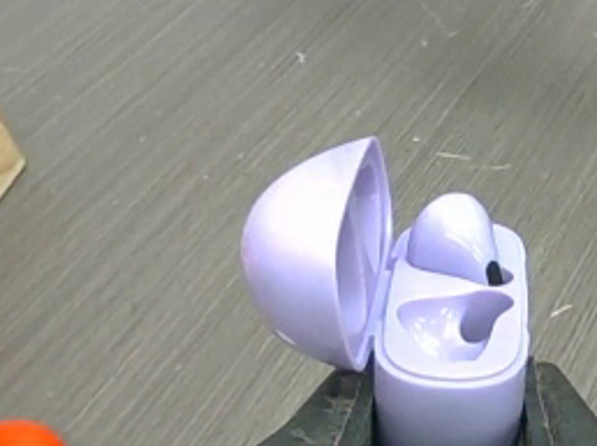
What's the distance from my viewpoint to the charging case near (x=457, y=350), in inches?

Close to 4.7 inches.

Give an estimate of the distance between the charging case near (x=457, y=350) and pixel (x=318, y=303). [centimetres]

It comes to 2.1 centimetres.

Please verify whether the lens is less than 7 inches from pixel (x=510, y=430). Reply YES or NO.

YES.

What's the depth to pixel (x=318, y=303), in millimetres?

Somewhere near 113 millimetres.

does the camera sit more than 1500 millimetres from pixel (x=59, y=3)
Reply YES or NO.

NO.

